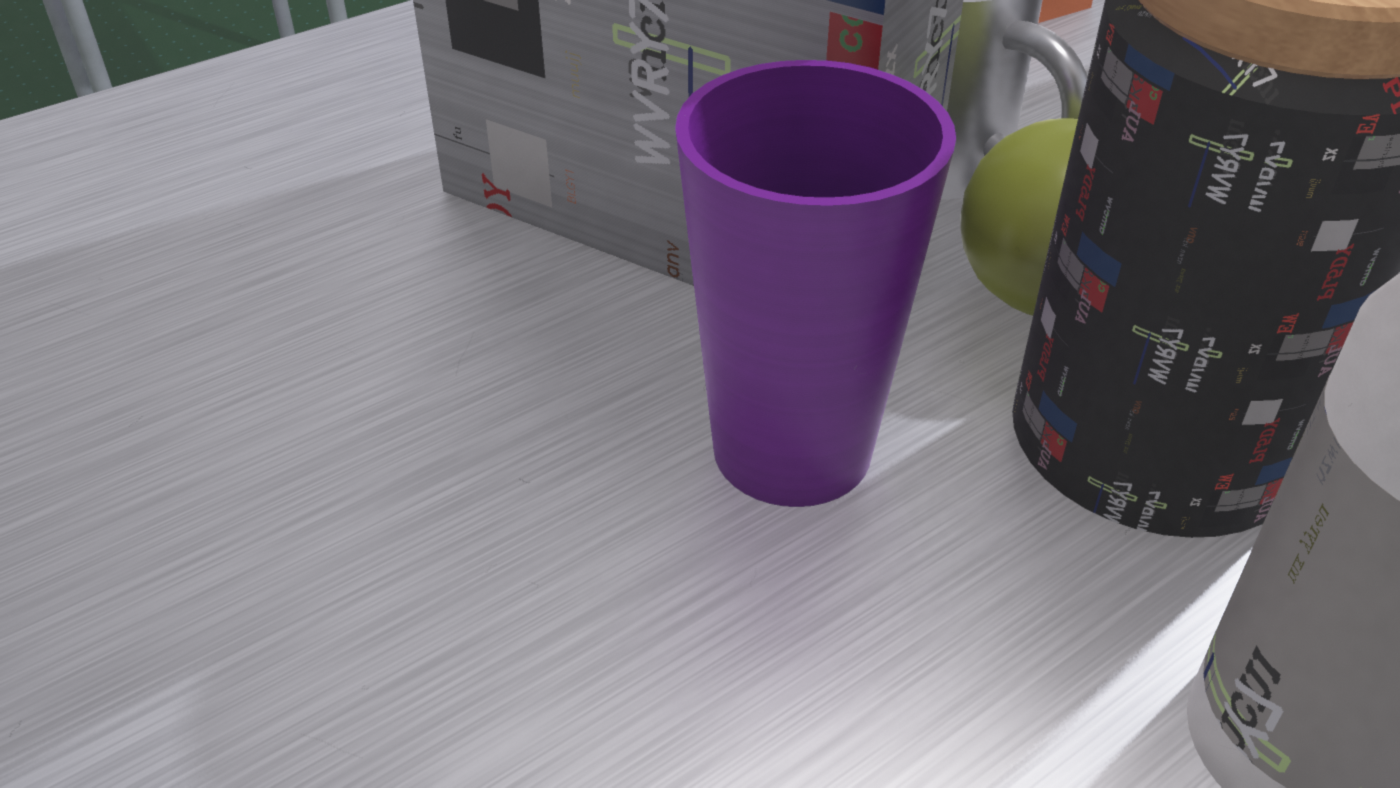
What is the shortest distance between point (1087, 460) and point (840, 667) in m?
0.086

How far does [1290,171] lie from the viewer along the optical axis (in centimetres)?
26.1

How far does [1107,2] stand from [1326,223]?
0.069 meters

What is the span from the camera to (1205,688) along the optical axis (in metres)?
0.290

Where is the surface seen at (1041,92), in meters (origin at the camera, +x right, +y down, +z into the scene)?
(0.140, -0.124, 0.523)

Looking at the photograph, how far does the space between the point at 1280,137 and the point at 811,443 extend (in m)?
0.133

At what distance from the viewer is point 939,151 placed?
0.949 feet

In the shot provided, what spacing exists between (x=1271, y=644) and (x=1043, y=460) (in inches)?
3.88

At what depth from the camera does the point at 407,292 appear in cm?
42.3

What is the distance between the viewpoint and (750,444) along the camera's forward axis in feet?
1.109

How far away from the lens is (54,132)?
19.62 inches

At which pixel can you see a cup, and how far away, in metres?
(806, 262), 0.286 metres

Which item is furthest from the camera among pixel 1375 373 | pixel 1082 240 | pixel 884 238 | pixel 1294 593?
pixel 1082 240

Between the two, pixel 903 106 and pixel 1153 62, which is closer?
pixel 1153 62

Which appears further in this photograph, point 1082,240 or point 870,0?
point 870,0

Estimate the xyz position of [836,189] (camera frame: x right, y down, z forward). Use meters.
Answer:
(0.036, -0.054, 0.338)

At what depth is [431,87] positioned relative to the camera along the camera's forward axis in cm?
43.7

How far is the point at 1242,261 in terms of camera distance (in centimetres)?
27.8
